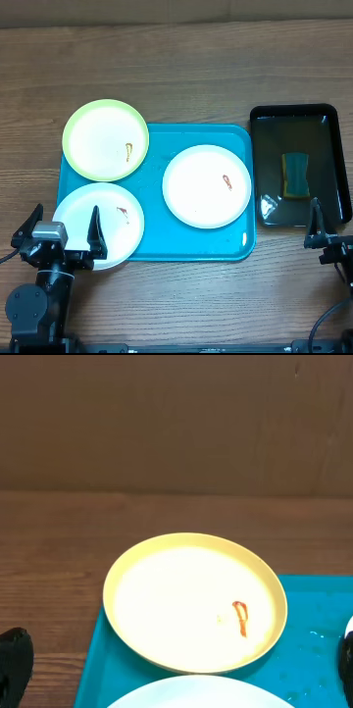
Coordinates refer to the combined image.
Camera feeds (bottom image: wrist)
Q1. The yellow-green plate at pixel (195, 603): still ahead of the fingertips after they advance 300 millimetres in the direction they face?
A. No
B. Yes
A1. A

